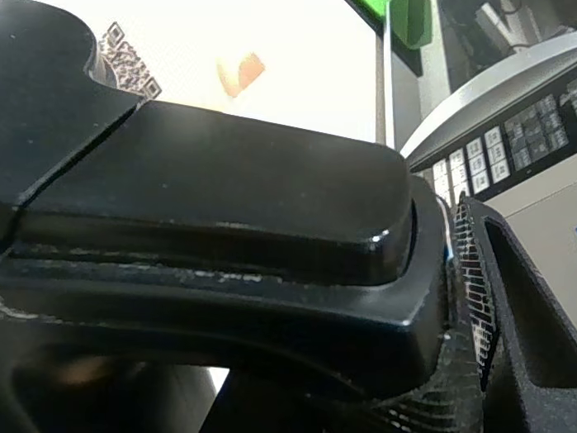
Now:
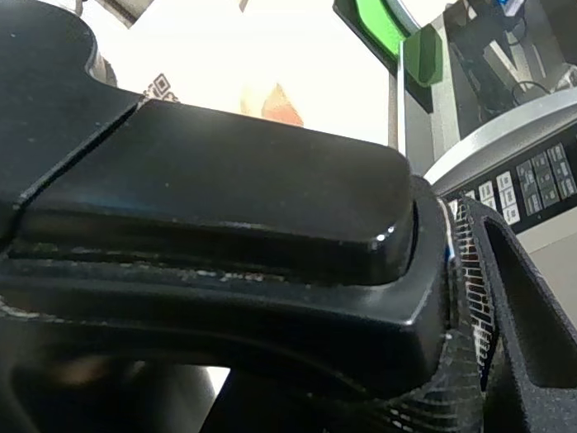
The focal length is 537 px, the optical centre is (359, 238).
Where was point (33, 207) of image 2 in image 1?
on the gripper
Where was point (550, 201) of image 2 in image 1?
[539, 154]
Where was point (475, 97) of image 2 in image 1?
[466, 60]
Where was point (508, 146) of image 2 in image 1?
[497, 101]
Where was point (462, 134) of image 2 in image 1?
[451, 93]
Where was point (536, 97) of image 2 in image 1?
[524, 49]
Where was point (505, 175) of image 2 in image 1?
[494, 131]
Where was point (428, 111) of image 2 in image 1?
[417, 74]
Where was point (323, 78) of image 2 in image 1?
[305, 40]
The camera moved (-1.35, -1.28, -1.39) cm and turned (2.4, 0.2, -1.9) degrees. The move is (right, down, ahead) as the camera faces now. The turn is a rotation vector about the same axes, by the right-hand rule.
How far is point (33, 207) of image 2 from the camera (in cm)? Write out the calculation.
Match in image 1: it moves with the camera, so can't triangulate
Depth ≈ 5.7 cm
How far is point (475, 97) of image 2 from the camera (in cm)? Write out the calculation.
Match in image 1: (466, 60)
Lens distortion: small
Without the rotation = (466, 60) rotated by (-2.4, -0.2, 1.9) degrees = (468, 88)
Parallax in y = 88 - 97 = -9 px, too small to triangulate
Depth ≈ 60.8 cm
